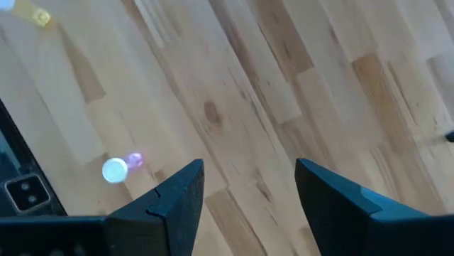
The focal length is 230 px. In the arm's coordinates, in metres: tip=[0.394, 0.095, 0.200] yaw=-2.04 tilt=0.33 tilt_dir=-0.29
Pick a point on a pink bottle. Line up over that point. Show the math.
Pink bottle: at (116, 169)
Where the gripper would land: (248, 137)
Offset right in the picture ≈ -0.147 m
Offset up in the picture ≈ -0.032 m
Picture right, in the arm's axes = (cos(yaw), sin(yaw)) = (cos(-2.04), sin(-2.04)) = (-0.452, -0.892)
Picture up, in the arm's axes = (-sin(yaw), cos(yaw)) = (0.892, -0.452)
Move = offset right × picture right + offset up × picture up = -0.147 × (-0.452, -0.892) + (-0.032) × (0.892, -0.452) = (0.038, 0.146) m
New position = tip + move = (0.394, 0.095) + (0.038, 0.146) = (0.432, 0.241) m
Distance to move = √(0.038² + 0.146²) = 0.151 m
Already lined up (within 0.02 m)? 0.151 ≥ 0.02, so no
